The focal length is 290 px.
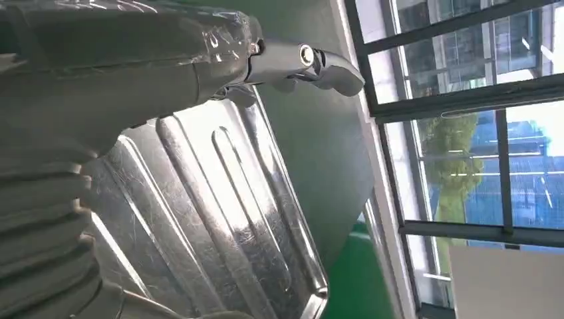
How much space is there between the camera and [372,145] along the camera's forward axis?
271.4 centimetres

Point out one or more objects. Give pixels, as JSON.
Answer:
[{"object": "ribbed pan", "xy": [219, 213]}]
